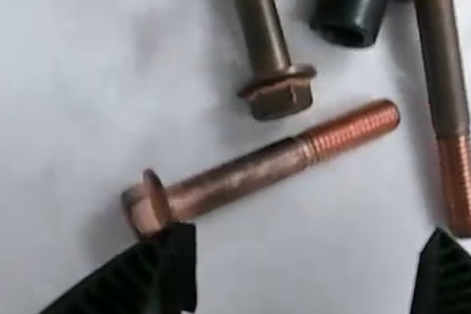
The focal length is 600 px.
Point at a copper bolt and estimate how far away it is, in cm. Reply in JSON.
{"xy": [258, 164], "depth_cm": 14.5}
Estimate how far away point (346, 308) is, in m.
0.156
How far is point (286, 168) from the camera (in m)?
0.147
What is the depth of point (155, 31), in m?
0.153
